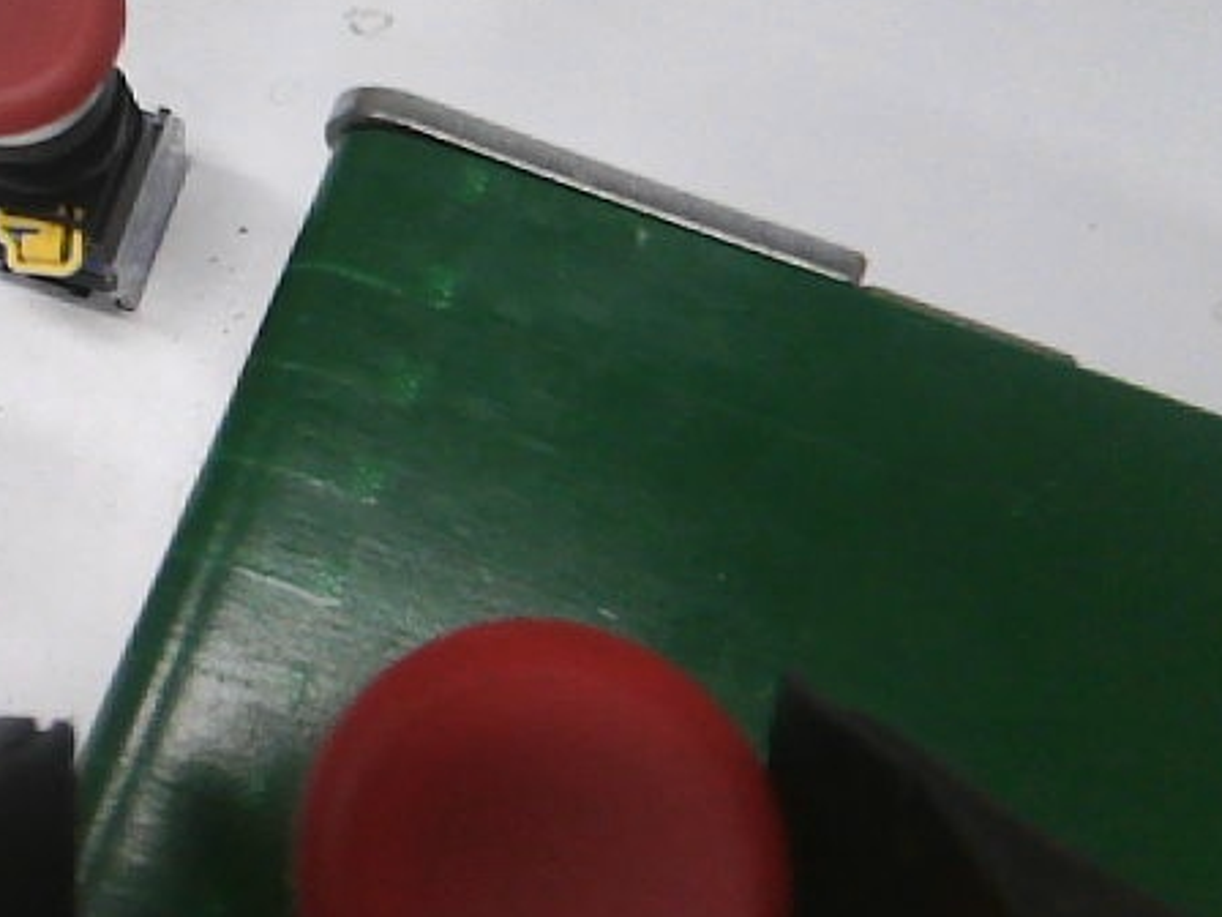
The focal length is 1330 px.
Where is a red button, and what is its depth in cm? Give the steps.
Pixel: (541, 858)
Edge pixels: (298, 881), (786, 881)
Size in the image = 786 - 298 = 488 px
Physical size ≈ 3.9 cm
Distance = focal length × physical size / size in the image = 1330 × 3.9 / 488 = 10.6 cm
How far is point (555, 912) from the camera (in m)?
0.106
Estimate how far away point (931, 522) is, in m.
0.186
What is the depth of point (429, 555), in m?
0.182
